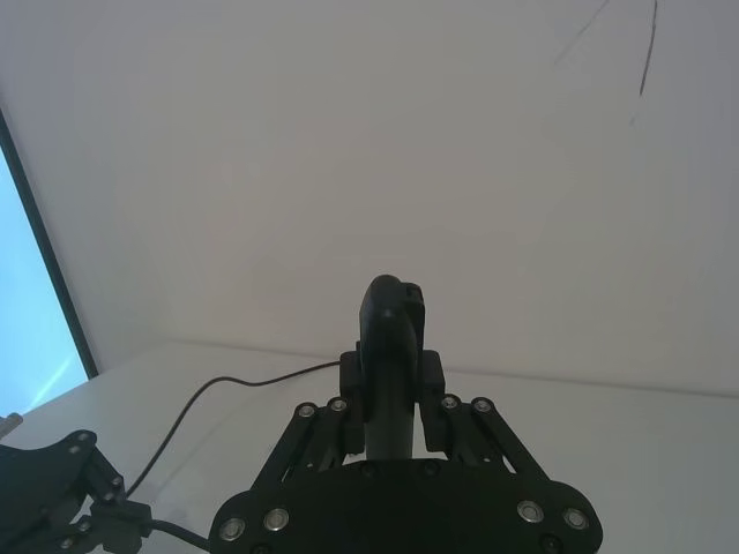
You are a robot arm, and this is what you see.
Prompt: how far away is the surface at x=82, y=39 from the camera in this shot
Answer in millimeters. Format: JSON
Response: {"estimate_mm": 655}

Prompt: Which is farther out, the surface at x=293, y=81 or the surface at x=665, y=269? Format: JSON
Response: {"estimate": "surface at x=293, y=81"}

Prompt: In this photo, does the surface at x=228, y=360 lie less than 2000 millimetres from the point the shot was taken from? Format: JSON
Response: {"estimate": true}

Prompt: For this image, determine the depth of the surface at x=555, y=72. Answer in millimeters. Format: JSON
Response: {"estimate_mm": 432}

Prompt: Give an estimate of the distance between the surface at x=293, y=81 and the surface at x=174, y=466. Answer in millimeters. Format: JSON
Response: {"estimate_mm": 483}

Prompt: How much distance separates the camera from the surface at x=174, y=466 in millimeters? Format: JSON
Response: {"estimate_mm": 534}

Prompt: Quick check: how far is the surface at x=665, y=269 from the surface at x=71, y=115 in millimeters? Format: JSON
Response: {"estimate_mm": 876}

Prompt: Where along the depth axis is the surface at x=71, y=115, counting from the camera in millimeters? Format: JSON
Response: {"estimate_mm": 730}

